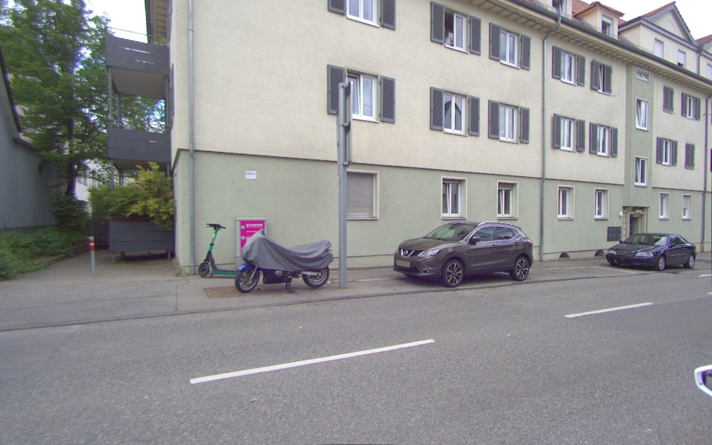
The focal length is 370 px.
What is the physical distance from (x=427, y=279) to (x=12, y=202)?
14.4 meters

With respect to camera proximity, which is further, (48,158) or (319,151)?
(48,158)

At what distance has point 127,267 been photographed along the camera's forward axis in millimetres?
10483

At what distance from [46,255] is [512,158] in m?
17.2

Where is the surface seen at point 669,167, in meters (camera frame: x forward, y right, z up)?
(21.34, 18.16, 3.26)

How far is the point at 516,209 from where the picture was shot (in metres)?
15.0

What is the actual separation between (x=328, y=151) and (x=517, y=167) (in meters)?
8.44

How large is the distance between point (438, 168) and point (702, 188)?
878 inches

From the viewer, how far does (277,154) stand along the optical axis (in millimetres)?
10080

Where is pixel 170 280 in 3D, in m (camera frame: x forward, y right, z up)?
(8.34, -4.31, -1.22)

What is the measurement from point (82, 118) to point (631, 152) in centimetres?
2601

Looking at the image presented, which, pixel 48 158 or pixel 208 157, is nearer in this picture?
pixel 208 157

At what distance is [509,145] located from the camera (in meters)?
14.7

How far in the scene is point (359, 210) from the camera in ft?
38.3

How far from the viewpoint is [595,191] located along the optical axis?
60.8ft

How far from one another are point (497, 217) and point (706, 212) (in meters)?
20.2

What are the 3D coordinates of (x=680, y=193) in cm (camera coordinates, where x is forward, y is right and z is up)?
(2265, 1997, 192)

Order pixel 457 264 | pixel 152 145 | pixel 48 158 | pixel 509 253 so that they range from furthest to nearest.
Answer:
pixel 48 158 → pixel 152 145 → pixel 509 253 → pixel 457 264

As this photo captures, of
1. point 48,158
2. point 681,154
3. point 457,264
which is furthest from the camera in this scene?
point 681,154

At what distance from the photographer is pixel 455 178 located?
13.6 m

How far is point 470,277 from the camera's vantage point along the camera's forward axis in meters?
10.3

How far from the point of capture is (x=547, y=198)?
52.5 feet
